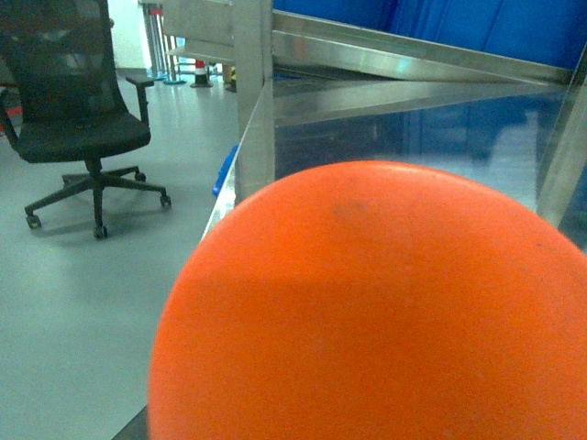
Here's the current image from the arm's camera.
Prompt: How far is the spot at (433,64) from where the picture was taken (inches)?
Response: 26.2 in

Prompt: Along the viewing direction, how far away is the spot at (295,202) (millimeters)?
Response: 70 mm

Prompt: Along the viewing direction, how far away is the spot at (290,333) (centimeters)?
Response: 5.7 cm

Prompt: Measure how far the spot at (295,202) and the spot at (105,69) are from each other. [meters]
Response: 2.078 m

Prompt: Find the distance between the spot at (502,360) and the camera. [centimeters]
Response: 5.3 cm

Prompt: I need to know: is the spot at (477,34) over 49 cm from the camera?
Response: yes

